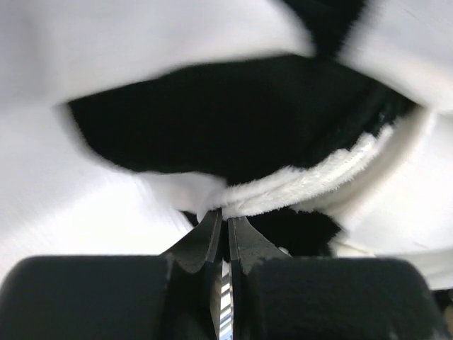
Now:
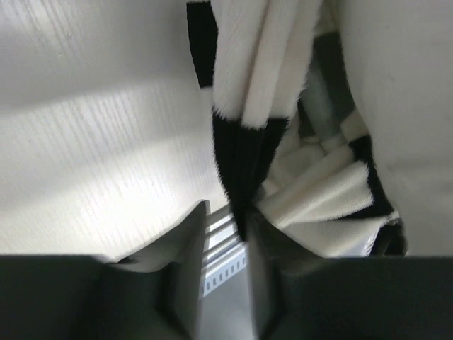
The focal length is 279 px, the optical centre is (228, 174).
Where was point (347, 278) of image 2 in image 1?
on the gripper
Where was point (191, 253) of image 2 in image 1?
on the gripper
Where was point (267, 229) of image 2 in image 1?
on the gripper
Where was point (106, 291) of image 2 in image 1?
on the gripper
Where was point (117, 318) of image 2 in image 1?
on the gripper
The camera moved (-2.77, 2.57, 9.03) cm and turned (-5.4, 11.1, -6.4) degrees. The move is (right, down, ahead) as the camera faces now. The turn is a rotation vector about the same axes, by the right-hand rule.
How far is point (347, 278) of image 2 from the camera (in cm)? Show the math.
In image 1: it moves with the camera, so can't triangulate
Estimated depth ≈ 3.2 cm
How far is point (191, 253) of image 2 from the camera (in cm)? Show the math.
In image 1: it moves with the camera, so can't triangulate
Estimated depth ≈ 9.0 cm
